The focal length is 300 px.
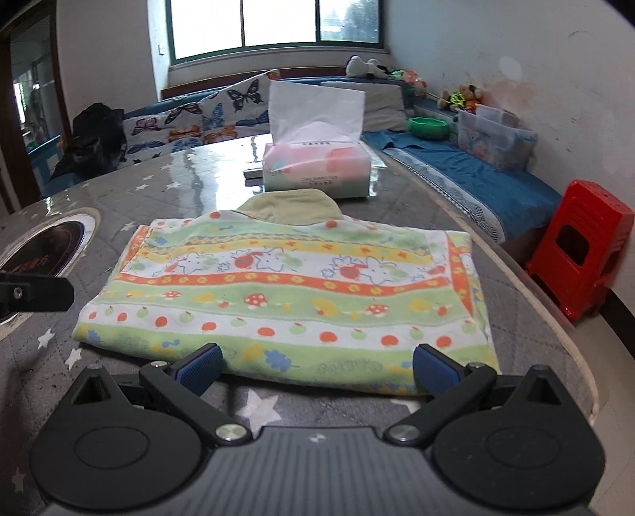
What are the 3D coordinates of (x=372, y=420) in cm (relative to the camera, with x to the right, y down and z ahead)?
(3.1, 8.2, 14.9)

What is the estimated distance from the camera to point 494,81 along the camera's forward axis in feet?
4.28

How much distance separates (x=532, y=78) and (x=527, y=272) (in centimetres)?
110.4

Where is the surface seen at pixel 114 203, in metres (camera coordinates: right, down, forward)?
(-0.337, -0.119, 0.398)

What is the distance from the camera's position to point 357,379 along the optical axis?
0.15 metres

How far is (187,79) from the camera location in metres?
2.00

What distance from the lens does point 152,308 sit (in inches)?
7.07

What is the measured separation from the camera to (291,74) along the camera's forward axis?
196.1cm

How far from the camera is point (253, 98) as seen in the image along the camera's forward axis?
1.66m

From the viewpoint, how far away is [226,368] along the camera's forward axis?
0.522 ft

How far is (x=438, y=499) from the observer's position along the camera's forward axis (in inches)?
1.39

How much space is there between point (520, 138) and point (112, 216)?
169.9cm

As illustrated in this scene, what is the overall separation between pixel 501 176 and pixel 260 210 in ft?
4.57

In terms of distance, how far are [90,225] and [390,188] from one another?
44.3 centimetres

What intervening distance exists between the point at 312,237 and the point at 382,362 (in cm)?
12.2

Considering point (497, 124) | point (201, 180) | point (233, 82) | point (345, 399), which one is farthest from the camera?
point (233, 82)

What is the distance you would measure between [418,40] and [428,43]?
0.16 meters

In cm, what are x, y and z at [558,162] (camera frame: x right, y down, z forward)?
(128.5, -59.4, 108.3)

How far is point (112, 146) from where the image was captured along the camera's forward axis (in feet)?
4.79

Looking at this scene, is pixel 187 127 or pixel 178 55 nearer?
pixel 187 127

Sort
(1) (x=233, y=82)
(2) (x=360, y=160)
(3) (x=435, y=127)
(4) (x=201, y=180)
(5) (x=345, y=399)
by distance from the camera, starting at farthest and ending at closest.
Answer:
1. (1) (x=233, y=82)
2. (3) (x=435, y=127)
3. (4) (x=201, y=180)
4. (2) (x=360, y=160)
5. (5) (x=345, y=399)

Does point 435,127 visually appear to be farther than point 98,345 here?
Yes

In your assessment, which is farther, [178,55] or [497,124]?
[178,55]
